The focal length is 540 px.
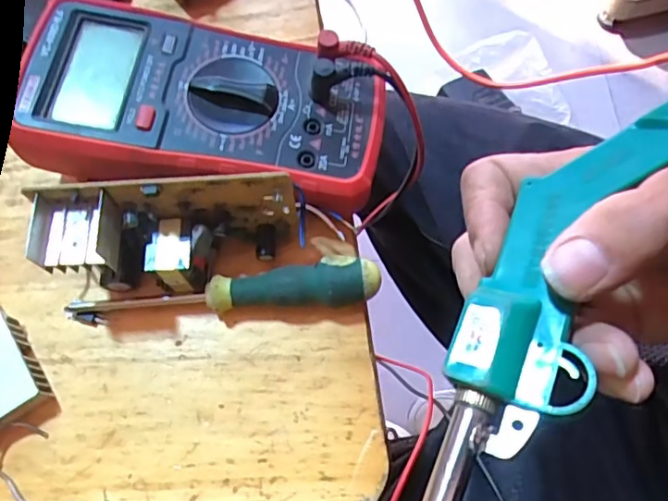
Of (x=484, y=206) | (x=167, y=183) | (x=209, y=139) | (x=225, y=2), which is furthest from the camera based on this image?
(x=225, y=2)

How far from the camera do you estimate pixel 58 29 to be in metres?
0.27

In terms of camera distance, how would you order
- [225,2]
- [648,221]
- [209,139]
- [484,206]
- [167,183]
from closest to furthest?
1. [648,221]
2. [484,206]
3. [167,183]
4. [209,139]
5. [225,2]

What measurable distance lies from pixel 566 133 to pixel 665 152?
0.32m

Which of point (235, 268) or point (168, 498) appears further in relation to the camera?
point (235, 268)

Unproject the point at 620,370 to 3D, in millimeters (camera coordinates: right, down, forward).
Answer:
(89, 37, 168)

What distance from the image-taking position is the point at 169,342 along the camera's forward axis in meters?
0.28

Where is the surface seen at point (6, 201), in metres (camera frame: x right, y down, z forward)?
(-0.183, -0.028, 0.303)

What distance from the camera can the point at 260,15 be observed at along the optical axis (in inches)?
13.37

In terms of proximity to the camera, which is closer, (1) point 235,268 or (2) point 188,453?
(2) point 188,453

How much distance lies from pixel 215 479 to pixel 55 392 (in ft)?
0.30

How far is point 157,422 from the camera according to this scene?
26.3 centimetres

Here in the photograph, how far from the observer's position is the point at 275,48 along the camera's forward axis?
0.28 metres

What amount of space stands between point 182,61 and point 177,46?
10 mm

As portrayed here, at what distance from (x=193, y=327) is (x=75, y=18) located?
16.9 cm

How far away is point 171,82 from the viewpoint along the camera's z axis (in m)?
0.27

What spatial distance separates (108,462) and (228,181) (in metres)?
0.14

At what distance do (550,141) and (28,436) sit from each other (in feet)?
1.49

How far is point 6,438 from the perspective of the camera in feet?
0.84

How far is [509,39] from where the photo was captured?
0.90 metres

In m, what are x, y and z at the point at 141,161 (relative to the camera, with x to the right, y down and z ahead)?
(-0.093, -0.043, 0.261)

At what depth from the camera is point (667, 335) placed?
22.7 centimetres

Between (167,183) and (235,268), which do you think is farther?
(235,268)
